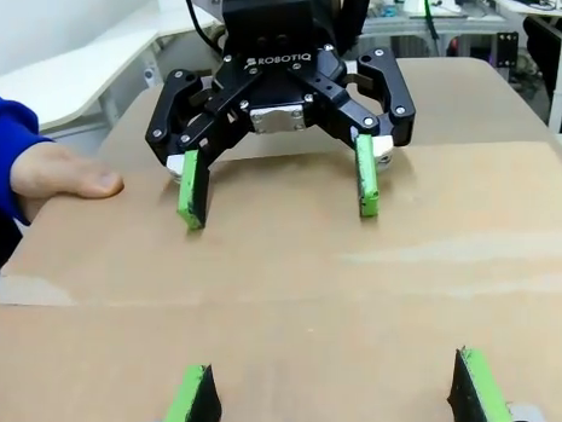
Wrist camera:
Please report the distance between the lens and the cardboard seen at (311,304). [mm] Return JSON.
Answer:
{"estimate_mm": 184}
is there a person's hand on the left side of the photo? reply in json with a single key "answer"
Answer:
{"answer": "yes"}
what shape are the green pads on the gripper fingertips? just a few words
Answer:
flat, narrow rectangles
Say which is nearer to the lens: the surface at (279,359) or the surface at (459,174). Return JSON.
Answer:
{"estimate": "surface at (279,359)"}
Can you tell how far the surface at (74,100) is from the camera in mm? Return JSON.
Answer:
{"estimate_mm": 787}
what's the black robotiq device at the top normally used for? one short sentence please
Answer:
it's a robot gripper, used for grasping and holding objects.
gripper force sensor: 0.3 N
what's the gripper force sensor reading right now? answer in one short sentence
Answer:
the gripper force sensor reads 0.3 N.
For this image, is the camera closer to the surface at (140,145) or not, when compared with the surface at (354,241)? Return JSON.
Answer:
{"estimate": false}
